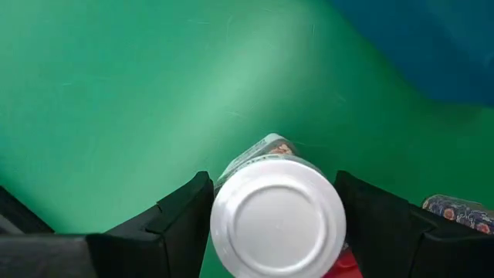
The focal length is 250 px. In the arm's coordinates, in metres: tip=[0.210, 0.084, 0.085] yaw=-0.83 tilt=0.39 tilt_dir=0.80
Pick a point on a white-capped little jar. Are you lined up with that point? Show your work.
White-capped little jar: pixel (278, 222)
Where the gripper would land: (272, 184)
Error right in the image: about 0.000 m
Error up in the image: about -0.010 m
Image right, in the arm's axes = (cos(yaw), sin(yaw)) = (cos(-0.83), sin(-0.83)) = (0.675, -0.738)
Image up, in the arm's axes = (-sin(yaw), cos(yaw)) = (0.738, 0.675)
Move = error right * image right + error up * image up = 0.000 * (0.675, -0.738) + (-0.010) * (0.738, 0.675) = (-0.007, -0.007) m
Goal = tip + move = (0.210, 0.084) + (-0.007, -0.007) = (0.203, 0.077) m
Length of the move = sqrt((-0.007)^2 + (-0.007)^2) = 0.010 m
Lined up (within 0.02 m)? 0.010 < 0.02, so yes
